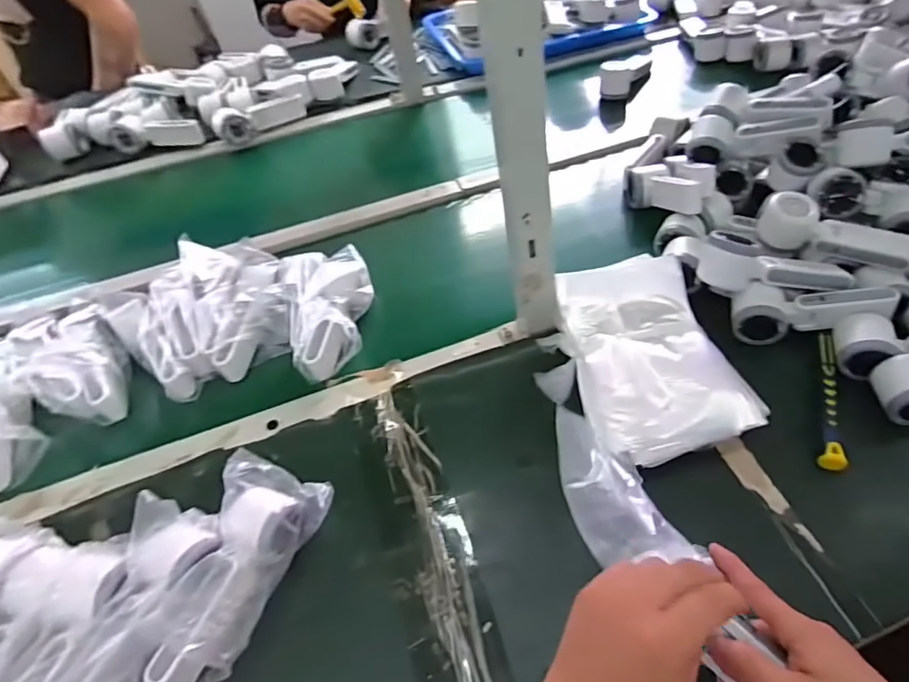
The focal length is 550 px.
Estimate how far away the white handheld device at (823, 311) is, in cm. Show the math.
Opposite edges: (731, 308), (893, 315)
True size ~ 18.1 cm
Apparent size = sqrt((893 - 731)**2 + (315 - 308)**2) = 162 px
Depth = focal length * true size / apparent size = 550 * 18.1 / 162 = 61.5 cm
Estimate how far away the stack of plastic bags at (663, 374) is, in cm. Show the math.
Opposite edges: (620, 261), (691, 451)
True size ~ 21.5 cm
Apparent size = sqrt((691 - 620)**2 + (451 - 261)**2) = 203 px
Depth = focal length * true size / apparent size = 550 * 21.5 / 203 = 58.3 cm
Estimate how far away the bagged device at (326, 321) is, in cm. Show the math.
Opposite edges: (316, 252), (316, 383)
True size ~ 16.6 cm
Apparent size = 383 - 252 = 131 px
Depth = focal length * true size / apparent size = 550 * 16.6 / 131 = 69.7 cm
